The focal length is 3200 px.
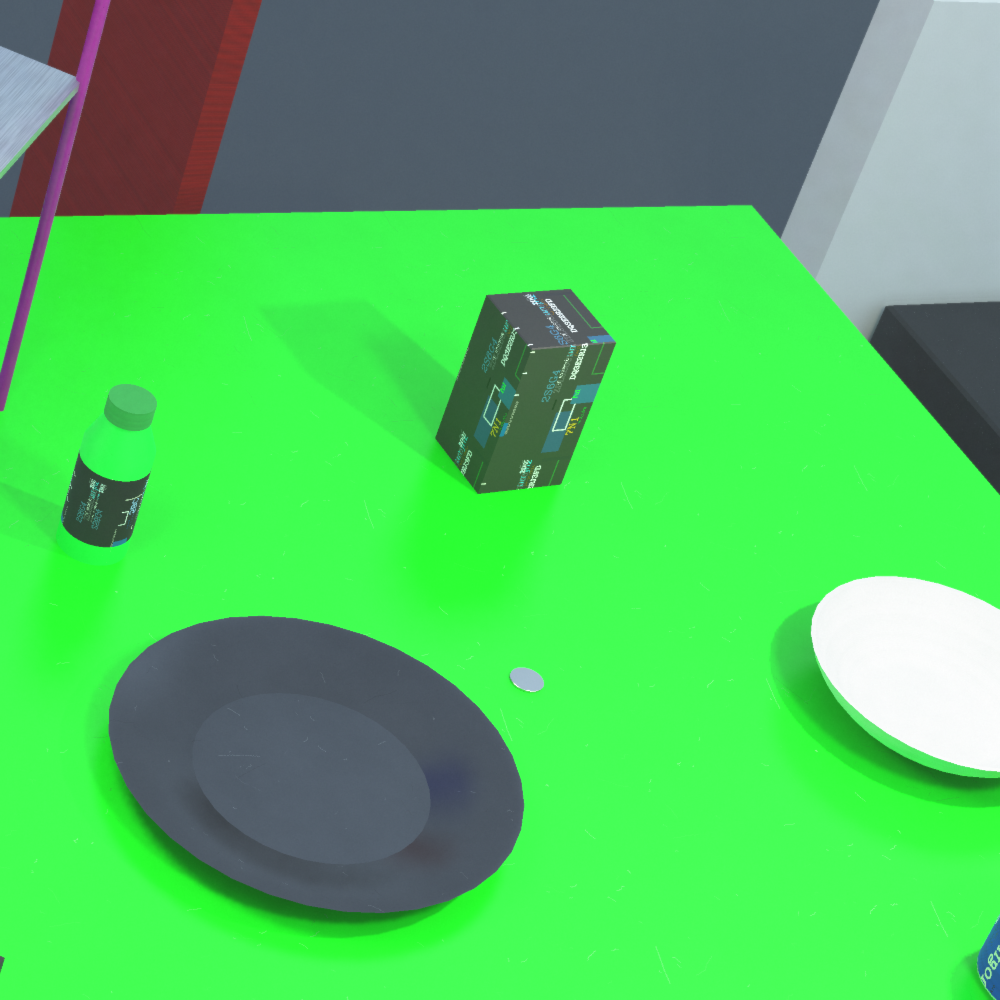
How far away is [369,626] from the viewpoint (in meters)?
2.021

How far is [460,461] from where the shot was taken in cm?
218.3

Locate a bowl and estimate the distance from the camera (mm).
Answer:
(916,669), 2155 mm

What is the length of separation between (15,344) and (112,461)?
0.507 ft

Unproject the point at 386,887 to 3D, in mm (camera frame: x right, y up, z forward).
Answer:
(-64, -220, 1815)

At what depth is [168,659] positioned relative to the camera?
191.1 cm

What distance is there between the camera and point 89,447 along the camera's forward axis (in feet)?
6.384

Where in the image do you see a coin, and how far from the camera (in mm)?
(526,680), 2022 mm

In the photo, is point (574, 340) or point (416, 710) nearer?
point (416, 710)

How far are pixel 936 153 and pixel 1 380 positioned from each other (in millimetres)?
1611

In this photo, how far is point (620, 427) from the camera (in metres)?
2.289

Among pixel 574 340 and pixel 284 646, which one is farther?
pixel 574 340

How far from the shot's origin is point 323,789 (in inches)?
73.99

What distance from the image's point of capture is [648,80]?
428.5 cm

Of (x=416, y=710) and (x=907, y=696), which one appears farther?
(x=907, y=696)

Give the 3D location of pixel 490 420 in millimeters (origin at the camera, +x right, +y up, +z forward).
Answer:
(-6, 53, 2148)

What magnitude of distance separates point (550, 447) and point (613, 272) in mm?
318

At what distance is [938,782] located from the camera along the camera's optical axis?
2.070 metres

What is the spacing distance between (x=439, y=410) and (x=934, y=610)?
0.369 m
